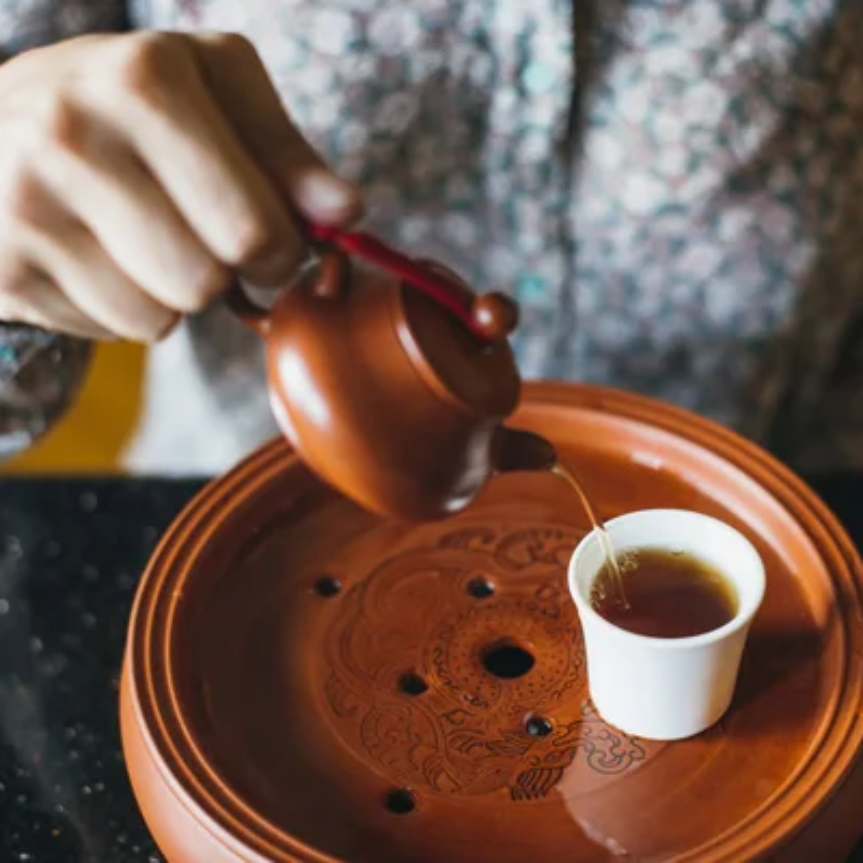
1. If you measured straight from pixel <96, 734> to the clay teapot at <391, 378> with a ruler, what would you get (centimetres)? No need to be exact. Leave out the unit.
16
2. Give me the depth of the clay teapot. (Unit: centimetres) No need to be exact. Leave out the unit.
50
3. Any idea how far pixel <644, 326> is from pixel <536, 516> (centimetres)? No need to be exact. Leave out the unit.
14
